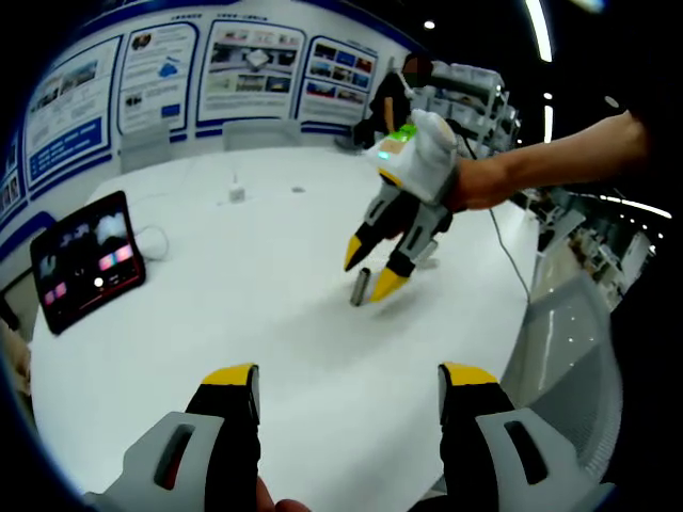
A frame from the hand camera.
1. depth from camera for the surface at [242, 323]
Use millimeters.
It's 237 millimeters away.
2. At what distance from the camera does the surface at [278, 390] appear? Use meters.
It's roughly 0.186 meters from the lens.
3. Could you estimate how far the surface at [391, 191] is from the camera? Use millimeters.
I'd say 246 millimeters.
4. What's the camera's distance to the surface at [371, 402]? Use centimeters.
The surface at [371, 402] sits about 19.4 centimeters away.
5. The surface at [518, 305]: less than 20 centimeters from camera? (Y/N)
N.
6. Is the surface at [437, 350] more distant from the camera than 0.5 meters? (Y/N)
N.
